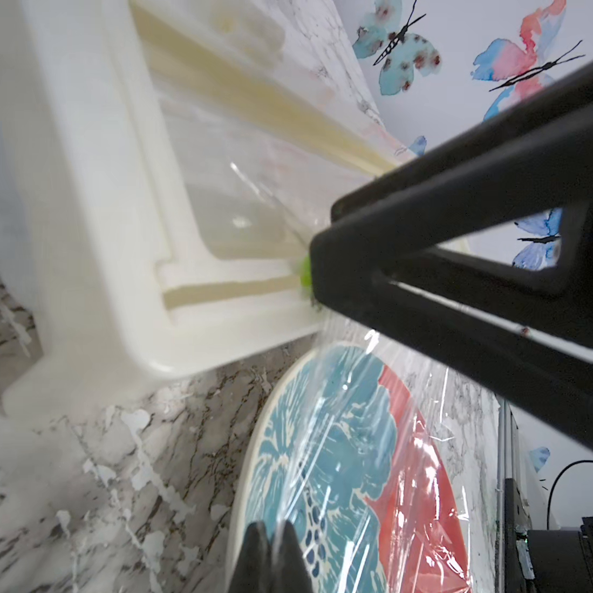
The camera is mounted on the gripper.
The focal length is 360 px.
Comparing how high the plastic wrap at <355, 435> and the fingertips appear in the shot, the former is higher.
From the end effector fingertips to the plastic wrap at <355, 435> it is 12 cm.
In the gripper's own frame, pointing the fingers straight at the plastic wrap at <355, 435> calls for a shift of 5 cm to the right and 5 cm down.
